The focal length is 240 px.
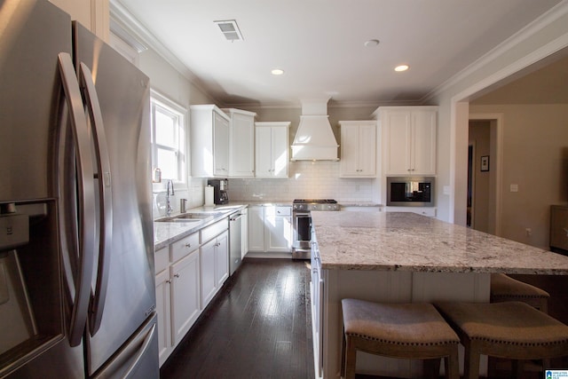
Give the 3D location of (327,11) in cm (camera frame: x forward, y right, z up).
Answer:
(202, 36, 148)

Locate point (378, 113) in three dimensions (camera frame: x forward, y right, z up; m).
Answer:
(4.07, 1.58, 1.28)

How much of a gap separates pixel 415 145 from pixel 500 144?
5.65 feet

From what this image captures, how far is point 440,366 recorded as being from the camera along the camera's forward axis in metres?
1.36

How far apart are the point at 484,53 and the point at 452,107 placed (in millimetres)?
845

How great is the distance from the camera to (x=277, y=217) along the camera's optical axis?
4.03 metres

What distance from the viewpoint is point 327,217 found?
7.79 feet

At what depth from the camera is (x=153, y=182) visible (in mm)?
2471

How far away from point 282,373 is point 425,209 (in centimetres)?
336

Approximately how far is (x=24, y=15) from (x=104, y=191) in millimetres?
446

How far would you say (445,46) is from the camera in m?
2.60

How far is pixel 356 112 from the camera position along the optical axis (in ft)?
14.9

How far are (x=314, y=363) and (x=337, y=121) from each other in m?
3.90

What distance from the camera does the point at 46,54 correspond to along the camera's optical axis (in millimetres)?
621

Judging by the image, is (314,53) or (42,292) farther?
(314,53)

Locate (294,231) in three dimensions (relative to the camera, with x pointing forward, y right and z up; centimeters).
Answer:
(398, 17, -68)

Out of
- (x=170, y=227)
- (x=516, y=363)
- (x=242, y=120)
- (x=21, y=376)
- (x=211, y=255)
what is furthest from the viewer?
(x=242, y=120)

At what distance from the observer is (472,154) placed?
5.50 meters

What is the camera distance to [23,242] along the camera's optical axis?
573 millimetres

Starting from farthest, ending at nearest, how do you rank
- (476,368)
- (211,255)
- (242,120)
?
(242,120) → (211,255) → (476,368)

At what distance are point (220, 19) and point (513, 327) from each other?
2783 millimetres

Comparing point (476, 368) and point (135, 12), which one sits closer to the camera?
point (476, 368)
